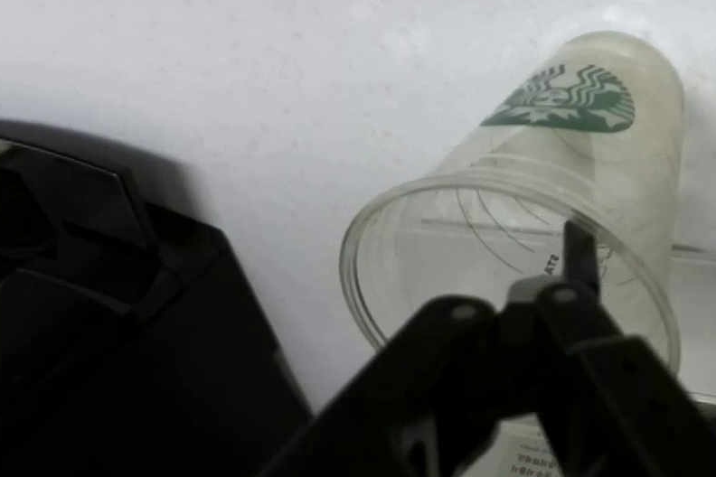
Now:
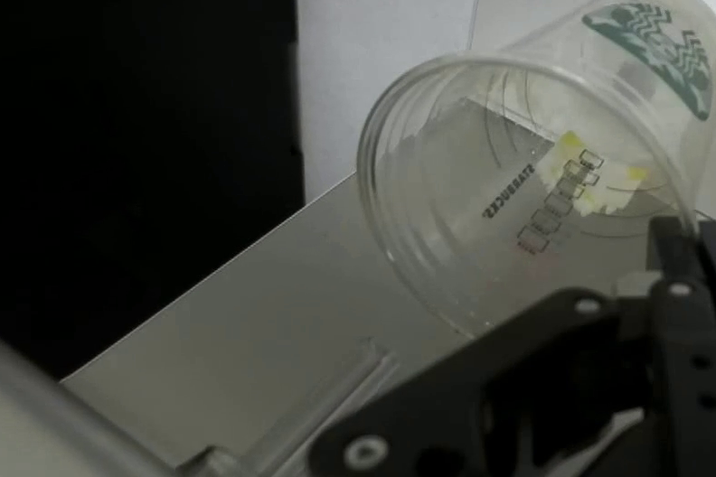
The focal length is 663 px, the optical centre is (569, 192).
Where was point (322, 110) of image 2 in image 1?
[322, 391]
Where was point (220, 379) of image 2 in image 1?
out of view
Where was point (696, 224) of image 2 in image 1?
on the gripper
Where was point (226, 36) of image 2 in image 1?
[216, 379]
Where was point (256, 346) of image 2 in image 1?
out of view
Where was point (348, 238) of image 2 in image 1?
out of view
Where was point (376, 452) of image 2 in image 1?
on the gripper
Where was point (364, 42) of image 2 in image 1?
[333, 331]
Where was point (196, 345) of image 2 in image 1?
out of view
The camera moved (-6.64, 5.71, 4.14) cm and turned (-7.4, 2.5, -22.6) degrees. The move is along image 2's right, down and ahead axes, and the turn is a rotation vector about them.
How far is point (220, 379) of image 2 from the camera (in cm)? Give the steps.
Match in image 1: out of view, so can't triangulate
Depth by eye: about 22.0 cm
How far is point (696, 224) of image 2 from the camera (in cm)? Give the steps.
Match in image 1: it moves with the camera, so can't triangulate
Depth by eye: about 16.3 cm
